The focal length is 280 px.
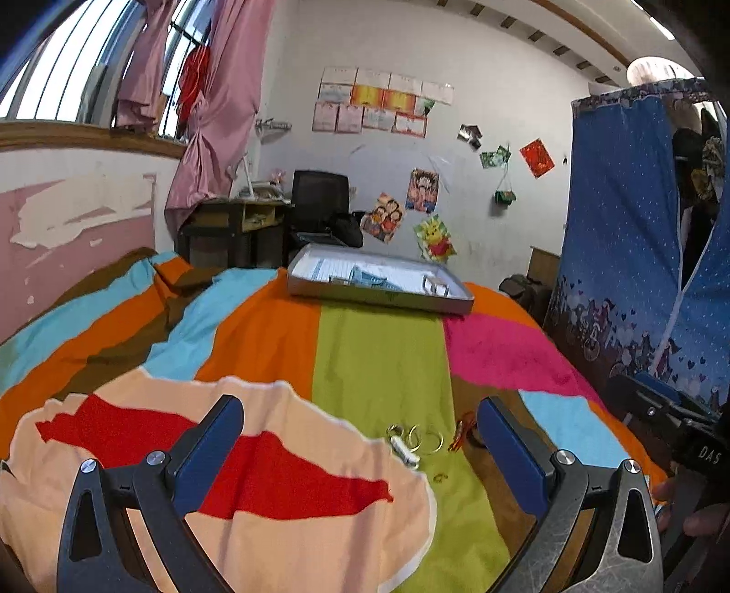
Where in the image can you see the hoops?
(427,438)

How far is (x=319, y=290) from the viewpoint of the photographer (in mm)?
472

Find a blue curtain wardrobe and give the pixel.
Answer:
[639,274]

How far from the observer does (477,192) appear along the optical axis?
6.967ft

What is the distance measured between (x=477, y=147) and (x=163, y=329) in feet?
8.390

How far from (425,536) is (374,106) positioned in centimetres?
257.1

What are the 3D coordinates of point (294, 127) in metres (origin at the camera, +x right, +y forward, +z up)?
(-0.549, 1.910, 1.595)

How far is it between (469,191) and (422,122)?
724 millimetres

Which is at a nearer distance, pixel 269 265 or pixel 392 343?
pixel 392 343

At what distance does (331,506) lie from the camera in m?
0.215

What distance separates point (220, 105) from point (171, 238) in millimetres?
807

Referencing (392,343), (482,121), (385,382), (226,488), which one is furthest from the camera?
(482,121)

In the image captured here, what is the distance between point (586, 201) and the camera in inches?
35.67

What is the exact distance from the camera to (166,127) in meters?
0.833

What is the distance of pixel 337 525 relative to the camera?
19.7 centimetres

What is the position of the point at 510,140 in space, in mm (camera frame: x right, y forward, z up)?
(1376, 1923, 1628)

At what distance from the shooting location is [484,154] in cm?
199.1

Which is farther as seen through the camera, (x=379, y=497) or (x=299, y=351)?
(x=299, y=351)

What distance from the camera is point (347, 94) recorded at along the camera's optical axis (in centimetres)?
180.7
